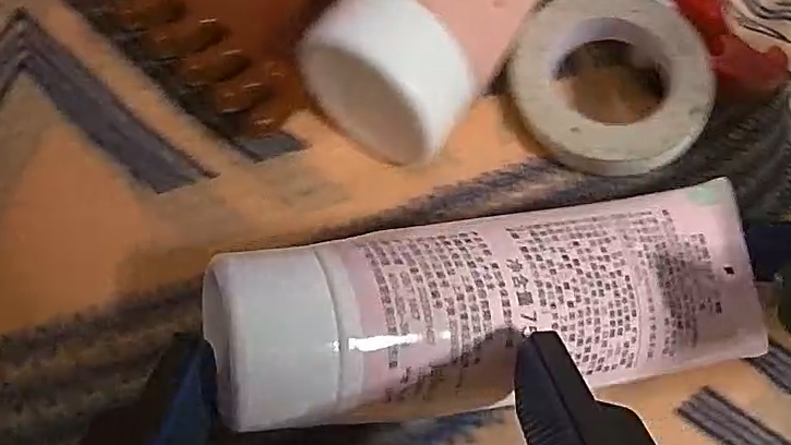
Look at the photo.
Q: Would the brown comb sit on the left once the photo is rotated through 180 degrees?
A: no
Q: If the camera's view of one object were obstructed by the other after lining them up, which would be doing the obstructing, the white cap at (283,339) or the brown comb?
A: the white cap
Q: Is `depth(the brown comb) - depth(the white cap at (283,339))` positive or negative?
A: positive
